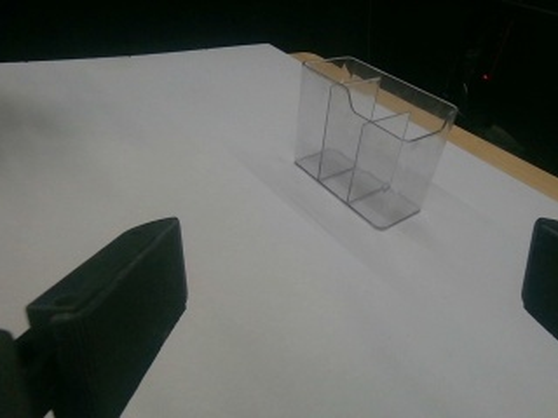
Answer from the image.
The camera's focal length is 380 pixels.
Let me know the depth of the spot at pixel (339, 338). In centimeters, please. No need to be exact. 23
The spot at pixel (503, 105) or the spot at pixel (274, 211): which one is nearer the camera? spot at pixel (274, 211)
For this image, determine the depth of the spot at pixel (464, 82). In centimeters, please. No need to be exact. 196
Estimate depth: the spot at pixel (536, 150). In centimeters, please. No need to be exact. 186
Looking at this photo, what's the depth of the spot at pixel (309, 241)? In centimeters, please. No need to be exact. 30
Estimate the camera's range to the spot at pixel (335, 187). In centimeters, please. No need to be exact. 35
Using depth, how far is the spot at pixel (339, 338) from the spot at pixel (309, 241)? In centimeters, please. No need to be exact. 9
